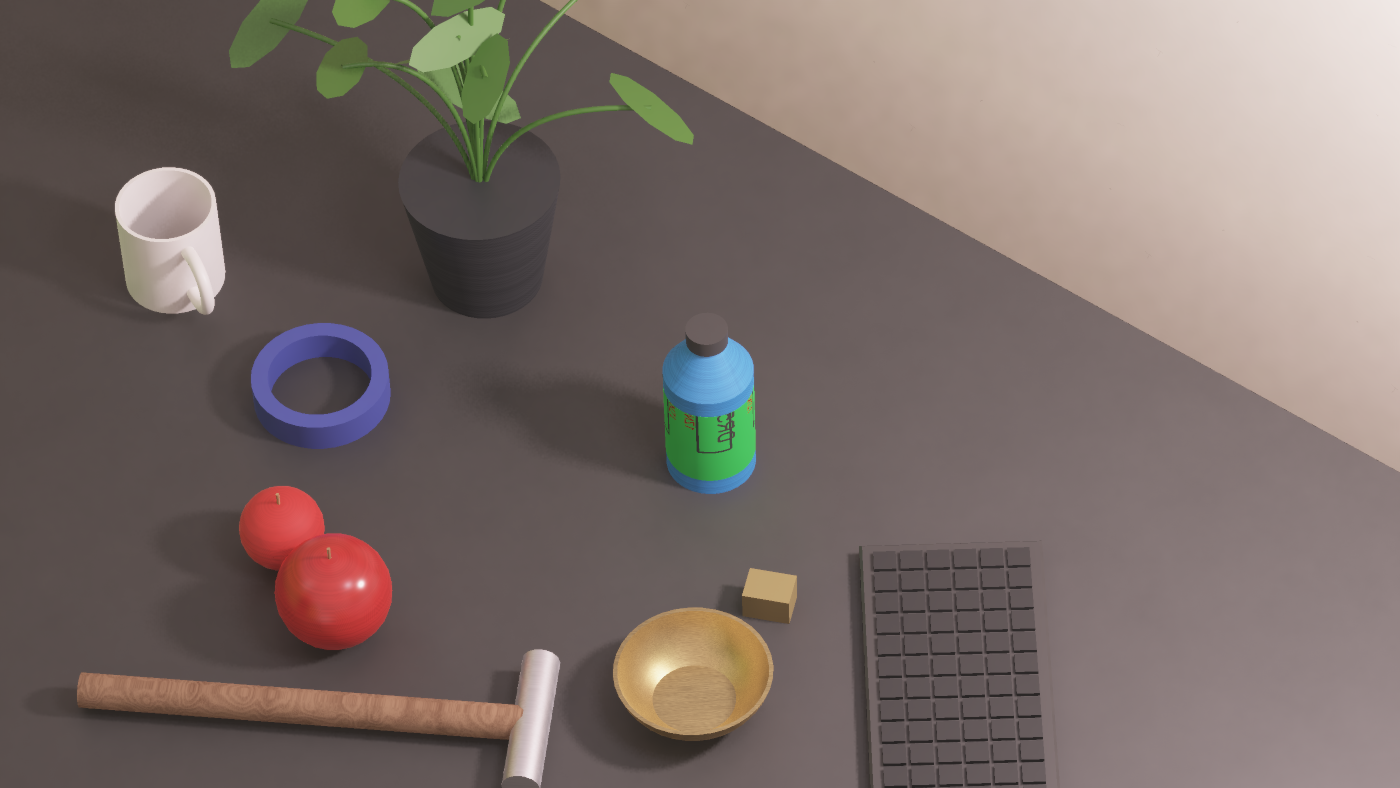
Operator: Can you tell how far the mug at <170, 241> is from the camera?
(1) 13.5ft (2) 23.7ft
Robot: 1
Operator: Tell me the distance between the camera and the bottle at <709, 408>.
(1) 13.1ft (2) 25.6ft
Robot: 1
Operator: How far back from the lens is the hammer at <355, 709>?
(1) 24.8ft (2) 12.8ft
Robot: 2
